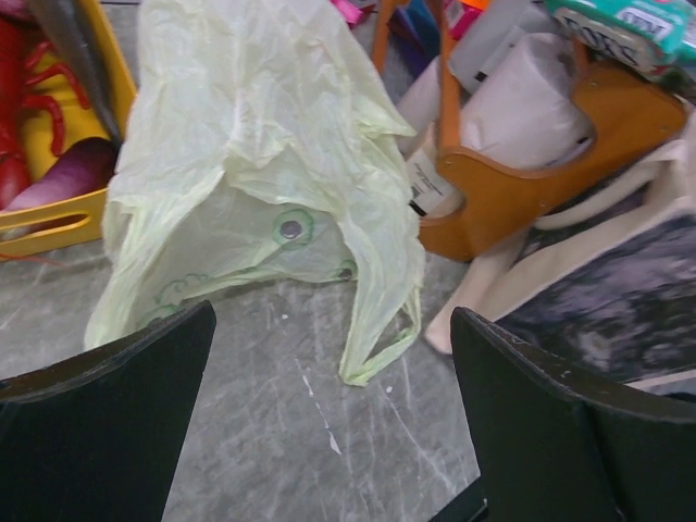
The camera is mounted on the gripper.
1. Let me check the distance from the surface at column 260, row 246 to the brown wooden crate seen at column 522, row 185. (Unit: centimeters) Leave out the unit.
28
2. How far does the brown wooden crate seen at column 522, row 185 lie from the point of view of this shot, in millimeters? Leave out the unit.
448
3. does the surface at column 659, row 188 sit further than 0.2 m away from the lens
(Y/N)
Y.
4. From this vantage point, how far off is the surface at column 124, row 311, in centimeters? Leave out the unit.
29
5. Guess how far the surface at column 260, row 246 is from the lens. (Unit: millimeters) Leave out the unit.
414
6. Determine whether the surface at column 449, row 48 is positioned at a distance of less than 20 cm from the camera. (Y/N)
N.
